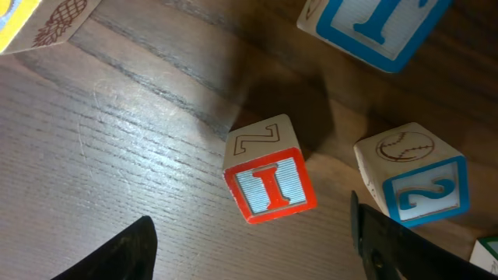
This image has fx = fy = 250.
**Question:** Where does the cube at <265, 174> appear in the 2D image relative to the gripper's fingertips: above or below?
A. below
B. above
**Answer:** B.

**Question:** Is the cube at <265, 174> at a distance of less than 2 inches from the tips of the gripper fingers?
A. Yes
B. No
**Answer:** A.

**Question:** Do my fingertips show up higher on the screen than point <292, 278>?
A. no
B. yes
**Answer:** B.

